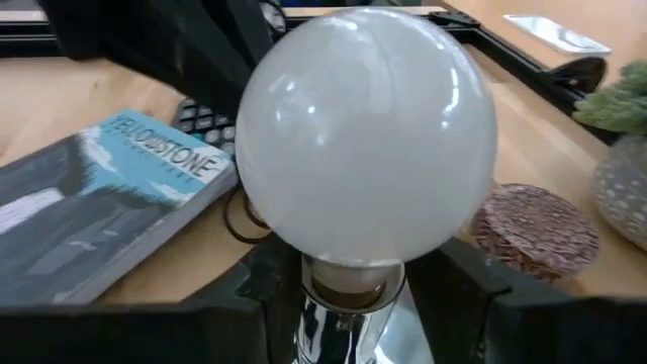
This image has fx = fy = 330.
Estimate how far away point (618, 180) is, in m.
0.212
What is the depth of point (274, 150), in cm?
6.3
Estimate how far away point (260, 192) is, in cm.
6.8
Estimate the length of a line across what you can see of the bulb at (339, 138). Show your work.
Actual size ≈ 5.3 cm
Edge pixels: (237, 138), (495, 138)
Size in pixels = 495 − 237 = 258 px
